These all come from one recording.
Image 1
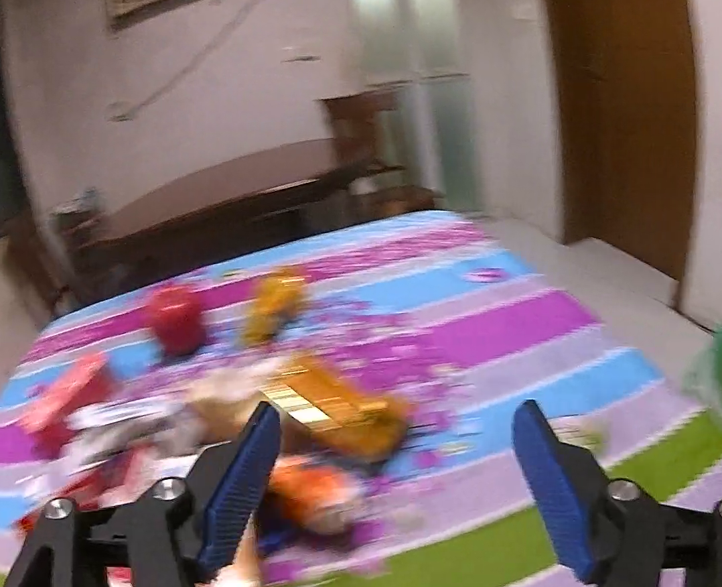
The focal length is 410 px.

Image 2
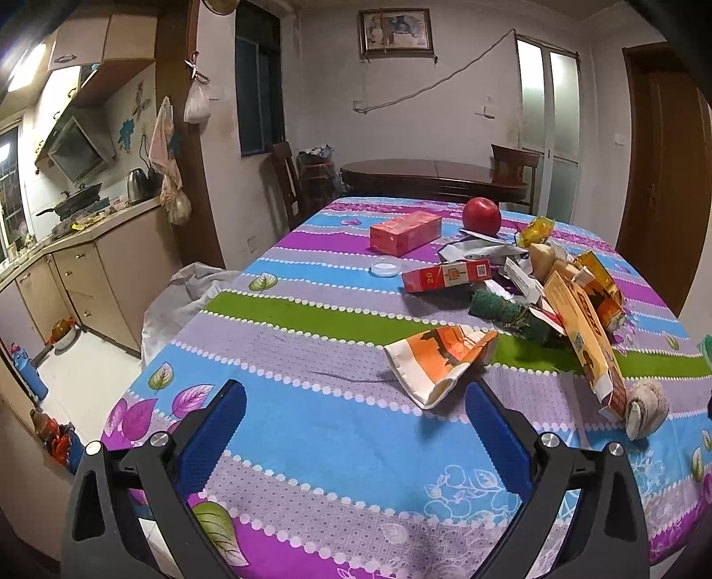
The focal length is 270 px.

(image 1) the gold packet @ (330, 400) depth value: 27.3 centimeters
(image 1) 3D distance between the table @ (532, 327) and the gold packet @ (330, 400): 19.6 centimeters
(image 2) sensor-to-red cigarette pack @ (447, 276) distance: 27.1 centimeters
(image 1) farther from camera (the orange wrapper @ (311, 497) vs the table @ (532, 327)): the table
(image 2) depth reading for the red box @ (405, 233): 38.5 centimeters
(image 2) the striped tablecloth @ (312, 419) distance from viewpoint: 18.2 centimeters
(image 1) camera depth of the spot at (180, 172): 197.8 centimeters
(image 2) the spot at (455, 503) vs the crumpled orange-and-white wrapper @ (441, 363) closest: the spot at (455, 503)
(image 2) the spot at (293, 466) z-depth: 15.1 centimeters
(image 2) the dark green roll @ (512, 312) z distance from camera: 24.1 centimeters
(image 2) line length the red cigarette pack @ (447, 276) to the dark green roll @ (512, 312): 7.7 centimeters
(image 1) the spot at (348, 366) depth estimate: 35.3 centimeters
